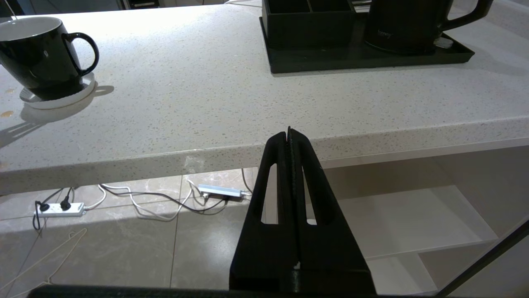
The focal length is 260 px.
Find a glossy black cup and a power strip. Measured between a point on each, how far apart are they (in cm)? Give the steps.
Glossy black cup: pixel (39, 59), depth ≈ 34.1 cm
Power strip: pixel (76, 211), depth ≈ 129.1 cm
Gap across the image ≈ 76.3 cm
Depth gap = 129.1 - 34.1 = 95.0 cm
Total distance = sqrt(gap across the image^2 + depth gap^2) = sqrt(76.3^2 + 95.0^2) = 121.8 cm
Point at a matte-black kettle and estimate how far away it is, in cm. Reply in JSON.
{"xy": [406, 24], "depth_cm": 44.2}
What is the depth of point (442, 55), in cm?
43.5
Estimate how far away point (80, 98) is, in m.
0.399
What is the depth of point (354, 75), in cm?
42.6
